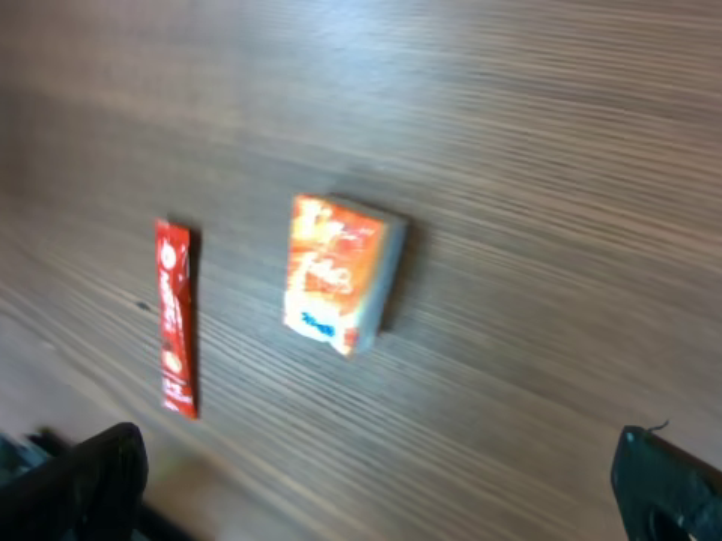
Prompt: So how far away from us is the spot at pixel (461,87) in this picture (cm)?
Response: around 21.3 centimeters

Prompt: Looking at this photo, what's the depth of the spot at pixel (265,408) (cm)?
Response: around 33.7 centimeters

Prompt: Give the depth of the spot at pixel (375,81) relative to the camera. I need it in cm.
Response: around 23.3 centimeters

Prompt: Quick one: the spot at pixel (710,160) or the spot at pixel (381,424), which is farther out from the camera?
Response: the spot at pixel (381,424)

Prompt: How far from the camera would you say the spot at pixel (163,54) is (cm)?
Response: around 29.8 centimeters

